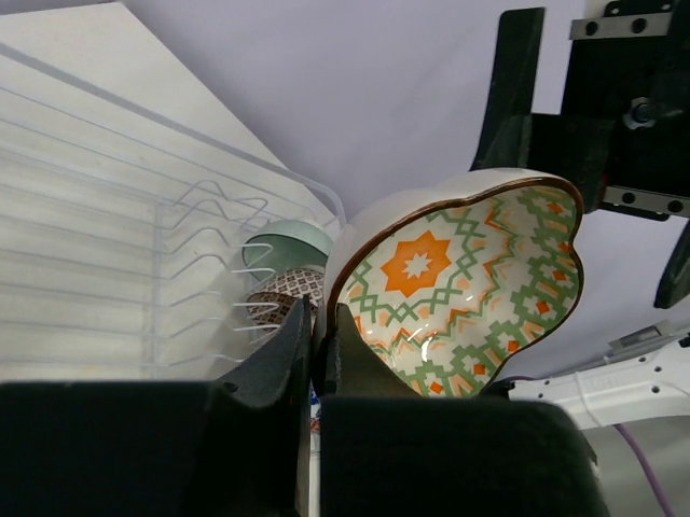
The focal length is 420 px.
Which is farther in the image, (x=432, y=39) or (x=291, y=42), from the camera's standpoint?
(x=291, y=42)

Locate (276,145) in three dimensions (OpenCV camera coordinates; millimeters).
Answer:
(-113, -195, 712)

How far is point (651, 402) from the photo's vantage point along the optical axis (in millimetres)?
445

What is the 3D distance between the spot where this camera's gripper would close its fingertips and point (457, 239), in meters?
0.057

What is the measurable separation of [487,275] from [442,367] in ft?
0.137

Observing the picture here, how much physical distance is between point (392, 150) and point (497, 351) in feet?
1.790

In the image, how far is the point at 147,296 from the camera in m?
0.416

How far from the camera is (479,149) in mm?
206

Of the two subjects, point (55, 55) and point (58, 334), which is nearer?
point (58, 334)

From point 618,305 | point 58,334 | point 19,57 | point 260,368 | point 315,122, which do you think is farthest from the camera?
point 618,305

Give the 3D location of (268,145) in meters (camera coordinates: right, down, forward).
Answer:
(-0.126, -0.196, 0.715)

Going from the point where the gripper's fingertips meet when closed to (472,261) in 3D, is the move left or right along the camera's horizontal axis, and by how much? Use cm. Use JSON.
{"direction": "right", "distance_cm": 5.7}

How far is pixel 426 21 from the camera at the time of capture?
0.554 metres

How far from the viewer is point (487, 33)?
1.786 ft

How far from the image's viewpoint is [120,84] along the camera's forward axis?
1.719ft

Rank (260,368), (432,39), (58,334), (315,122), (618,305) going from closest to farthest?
(260,368) → (58,334) → (432,39) → (315,122) → (618,305)

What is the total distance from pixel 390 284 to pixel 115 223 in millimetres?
367

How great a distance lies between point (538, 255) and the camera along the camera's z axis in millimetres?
151

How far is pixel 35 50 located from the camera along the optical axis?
46.1 centimetres

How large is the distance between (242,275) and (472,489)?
50.5 cm

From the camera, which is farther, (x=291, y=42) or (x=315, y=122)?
(x=315, y=122)

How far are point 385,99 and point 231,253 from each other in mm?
324

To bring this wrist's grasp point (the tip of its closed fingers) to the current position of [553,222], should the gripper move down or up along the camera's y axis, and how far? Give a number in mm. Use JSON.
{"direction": "up", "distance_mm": 30}

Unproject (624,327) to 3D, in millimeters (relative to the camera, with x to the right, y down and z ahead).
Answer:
(501, 119, 744)

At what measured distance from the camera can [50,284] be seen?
1.176 feet

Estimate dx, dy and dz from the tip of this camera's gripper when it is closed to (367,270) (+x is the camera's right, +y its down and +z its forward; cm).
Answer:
(1.5, -1.4, 0.7)

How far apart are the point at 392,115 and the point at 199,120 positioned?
0.282 meters
